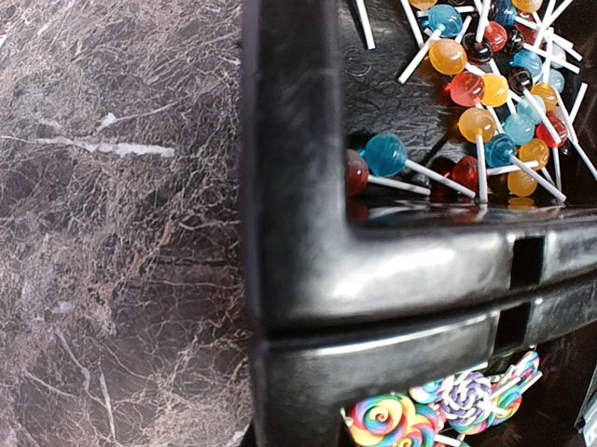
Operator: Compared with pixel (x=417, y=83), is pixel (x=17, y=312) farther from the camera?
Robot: Yes
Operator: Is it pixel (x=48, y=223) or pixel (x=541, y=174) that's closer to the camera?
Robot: Pixel (x=541, y=174)
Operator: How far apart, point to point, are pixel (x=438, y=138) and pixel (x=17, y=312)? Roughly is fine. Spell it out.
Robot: Two hundred twenty-eight millimetres
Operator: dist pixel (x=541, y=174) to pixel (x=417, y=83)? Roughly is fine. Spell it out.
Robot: Seventy-four millimetres
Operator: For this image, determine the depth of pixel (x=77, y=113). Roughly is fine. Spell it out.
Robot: One hundred thirty-six millimetres
